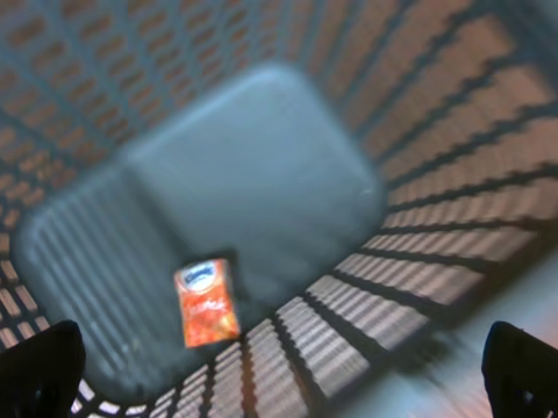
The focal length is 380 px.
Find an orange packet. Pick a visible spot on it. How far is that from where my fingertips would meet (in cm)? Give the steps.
Where the fingertips would meet: at (274, 344), depth ~ 9.5 cm
Orange packet: at (205, 302), depth ~ 36.6 cm
Forward = object depth - fingertip depth = 36.6 - 9.5 = 27.1 cm
Right of the fingertips ~ -7.0 cm
Down from the fingertips ~ 5.5 cm
Distance = sqrt(forward**2 + right**2 + down**2) = sqrt(27.1**2 + (-7.0)**2 + 5.5**2) = 28.5 cm
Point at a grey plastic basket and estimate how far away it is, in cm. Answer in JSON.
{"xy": [443, 85], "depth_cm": 26.7}
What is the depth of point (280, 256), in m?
0.41
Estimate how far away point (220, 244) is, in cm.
40.4
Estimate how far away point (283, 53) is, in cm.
40.3
